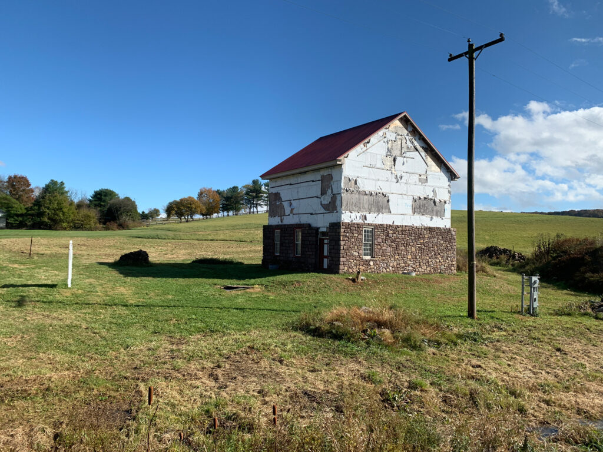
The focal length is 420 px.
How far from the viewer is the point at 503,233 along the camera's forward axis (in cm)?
5466

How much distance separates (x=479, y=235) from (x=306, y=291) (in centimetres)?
4192

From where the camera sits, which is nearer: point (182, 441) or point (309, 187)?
point (182, 441)

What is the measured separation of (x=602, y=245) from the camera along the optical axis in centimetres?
2647

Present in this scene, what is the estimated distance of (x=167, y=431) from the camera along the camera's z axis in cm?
486

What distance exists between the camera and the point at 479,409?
19.2 feet

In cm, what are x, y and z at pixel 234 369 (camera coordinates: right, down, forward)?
(-115, 247, 725)

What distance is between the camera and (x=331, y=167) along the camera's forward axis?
74.3ft

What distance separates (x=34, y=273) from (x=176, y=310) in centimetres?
945

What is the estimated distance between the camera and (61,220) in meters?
66.4

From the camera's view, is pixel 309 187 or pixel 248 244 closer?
pixel 309 187

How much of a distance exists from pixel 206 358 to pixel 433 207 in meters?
20.7

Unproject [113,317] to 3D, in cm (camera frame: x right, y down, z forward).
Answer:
(-501, 244, 1124)

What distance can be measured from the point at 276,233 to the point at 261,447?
73.0 ft

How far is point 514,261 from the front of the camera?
1368 inches

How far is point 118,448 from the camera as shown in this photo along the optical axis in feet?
13.9

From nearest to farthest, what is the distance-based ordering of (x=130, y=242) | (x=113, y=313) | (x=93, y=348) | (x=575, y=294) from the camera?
1. (x=93, y=348)
2. (x=113, y=313)
3. (x=575, y=294)
4. (x=130, y=242)

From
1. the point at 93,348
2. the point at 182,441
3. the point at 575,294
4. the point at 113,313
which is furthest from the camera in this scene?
the point at 575,294

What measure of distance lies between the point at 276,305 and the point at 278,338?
465 cm

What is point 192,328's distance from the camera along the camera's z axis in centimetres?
1014

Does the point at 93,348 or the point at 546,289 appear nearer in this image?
the point at 93,348

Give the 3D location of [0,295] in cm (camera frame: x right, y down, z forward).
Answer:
(-956, 220, 1340)

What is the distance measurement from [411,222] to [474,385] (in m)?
18.6
